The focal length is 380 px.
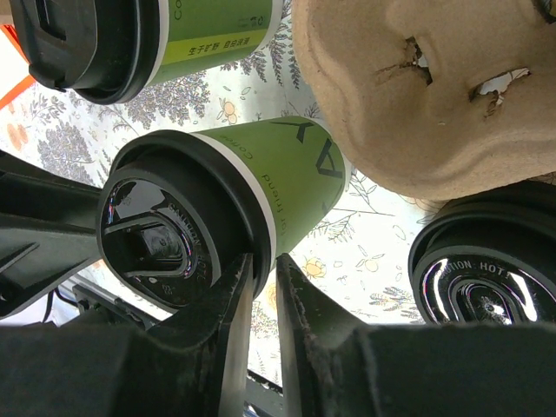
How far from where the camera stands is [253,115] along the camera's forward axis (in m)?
0.27

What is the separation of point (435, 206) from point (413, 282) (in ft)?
0.15

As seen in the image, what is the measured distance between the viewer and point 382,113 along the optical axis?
0.15 m

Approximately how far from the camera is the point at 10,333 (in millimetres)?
33

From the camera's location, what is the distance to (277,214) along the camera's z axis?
0.506 feet

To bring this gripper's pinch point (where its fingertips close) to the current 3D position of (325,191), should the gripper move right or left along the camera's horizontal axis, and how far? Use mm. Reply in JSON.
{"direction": "right", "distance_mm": 30}

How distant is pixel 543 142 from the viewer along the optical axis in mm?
117

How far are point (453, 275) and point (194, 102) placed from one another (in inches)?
8.75

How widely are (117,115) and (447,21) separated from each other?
31.1 cm

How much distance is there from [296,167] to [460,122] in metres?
0.07

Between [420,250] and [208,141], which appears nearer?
[208,141]

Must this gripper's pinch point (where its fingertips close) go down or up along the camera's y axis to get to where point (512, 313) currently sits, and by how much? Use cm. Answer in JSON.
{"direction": "down", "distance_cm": 2.4}

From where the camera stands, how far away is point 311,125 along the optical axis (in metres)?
0.22

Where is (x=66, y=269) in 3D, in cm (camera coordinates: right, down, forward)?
(-11.1, 3.2, 19.2)

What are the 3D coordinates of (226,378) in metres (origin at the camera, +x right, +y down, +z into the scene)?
(-0.009, 0.031, 0.067)

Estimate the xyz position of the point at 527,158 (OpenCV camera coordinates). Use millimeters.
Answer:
(78, -16, 119)

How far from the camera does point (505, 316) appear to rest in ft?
0.54

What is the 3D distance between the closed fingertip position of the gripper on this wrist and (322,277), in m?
0.14

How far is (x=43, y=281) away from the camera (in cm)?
19.7

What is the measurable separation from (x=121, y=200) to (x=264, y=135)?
2.81 inches

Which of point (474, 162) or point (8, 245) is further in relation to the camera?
point (8, 245)

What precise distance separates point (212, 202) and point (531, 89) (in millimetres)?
121

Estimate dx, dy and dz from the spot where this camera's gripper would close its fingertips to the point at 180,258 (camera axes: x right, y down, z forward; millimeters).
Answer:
(-35, 1, 5)

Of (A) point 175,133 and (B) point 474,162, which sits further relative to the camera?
(A) point 175,133

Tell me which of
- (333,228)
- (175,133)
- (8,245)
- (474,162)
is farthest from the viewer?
(333,228)

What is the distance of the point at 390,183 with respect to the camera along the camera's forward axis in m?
0.15

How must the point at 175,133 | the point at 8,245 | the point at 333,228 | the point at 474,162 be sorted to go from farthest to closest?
the point at 333,228 > the point at 8,245 > the point at 175,133 > the point at 474,162
